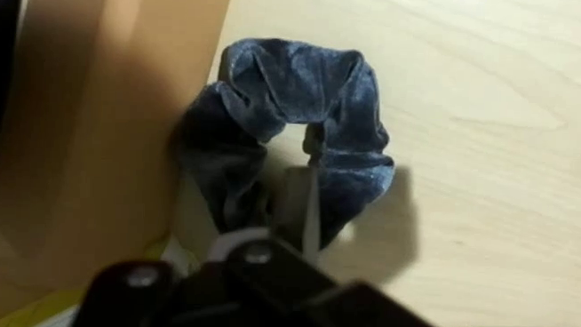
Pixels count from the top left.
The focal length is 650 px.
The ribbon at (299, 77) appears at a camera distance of 25.9 cm.
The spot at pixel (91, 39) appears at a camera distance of 22.1 cm.
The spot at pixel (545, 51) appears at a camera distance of 27.9 cm.
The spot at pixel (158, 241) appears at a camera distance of 29.5 cm.
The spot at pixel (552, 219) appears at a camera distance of 30.5 cm.
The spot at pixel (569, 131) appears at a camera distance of 29.1 cm.
